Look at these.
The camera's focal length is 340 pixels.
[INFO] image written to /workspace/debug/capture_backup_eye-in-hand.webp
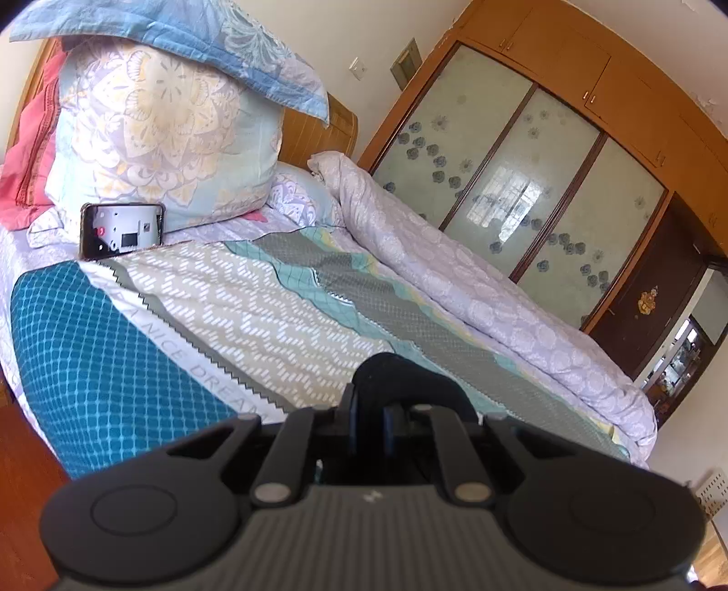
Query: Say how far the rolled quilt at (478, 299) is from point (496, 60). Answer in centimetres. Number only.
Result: 192
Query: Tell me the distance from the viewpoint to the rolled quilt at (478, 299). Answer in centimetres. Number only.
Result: 108
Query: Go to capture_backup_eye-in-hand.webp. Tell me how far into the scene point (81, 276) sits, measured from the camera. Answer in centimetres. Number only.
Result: 29
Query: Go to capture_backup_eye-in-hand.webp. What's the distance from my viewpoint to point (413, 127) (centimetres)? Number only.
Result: 209
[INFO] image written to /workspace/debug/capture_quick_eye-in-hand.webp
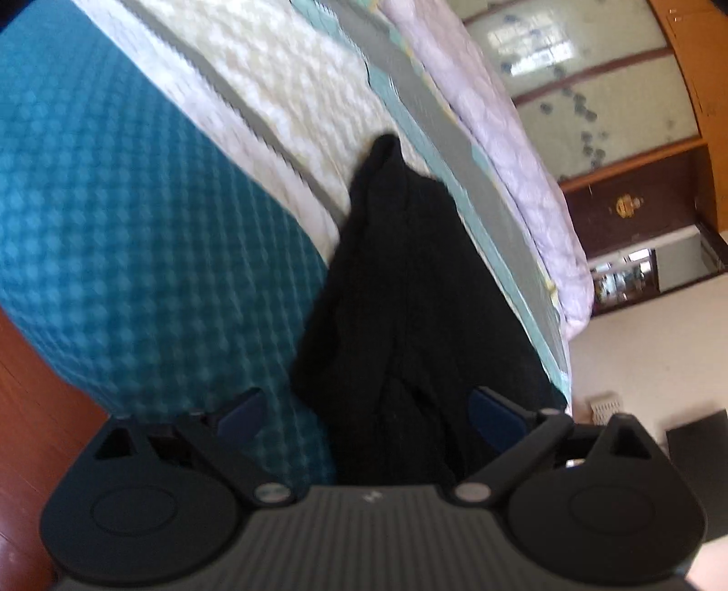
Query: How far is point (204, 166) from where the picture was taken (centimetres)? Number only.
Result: 17
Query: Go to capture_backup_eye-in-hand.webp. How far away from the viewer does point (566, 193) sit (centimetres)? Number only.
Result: 191
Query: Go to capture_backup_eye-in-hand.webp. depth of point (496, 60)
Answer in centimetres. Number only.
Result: 176
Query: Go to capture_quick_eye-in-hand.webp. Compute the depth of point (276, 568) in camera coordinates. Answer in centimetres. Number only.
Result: 4
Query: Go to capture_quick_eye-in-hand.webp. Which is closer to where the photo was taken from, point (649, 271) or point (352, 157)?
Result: point (352, 157)
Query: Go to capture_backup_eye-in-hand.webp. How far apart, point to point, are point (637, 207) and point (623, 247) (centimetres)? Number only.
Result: 32
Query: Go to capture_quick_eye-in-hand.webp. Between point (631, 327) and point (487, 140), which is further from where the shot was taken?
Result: point (631, 327)
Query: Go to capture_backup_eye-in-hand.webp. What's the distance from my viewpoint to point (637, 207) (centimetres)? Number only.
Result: 177
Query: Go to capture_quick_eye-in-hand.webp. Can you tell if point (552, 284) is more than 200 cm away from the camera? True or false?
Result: False.
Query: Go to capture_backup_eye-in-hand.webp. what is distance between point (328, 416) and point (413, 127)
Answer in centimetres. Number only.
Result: 240
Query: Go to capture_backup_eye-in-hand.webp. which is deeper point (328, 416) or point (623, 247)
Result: point (623, 247)
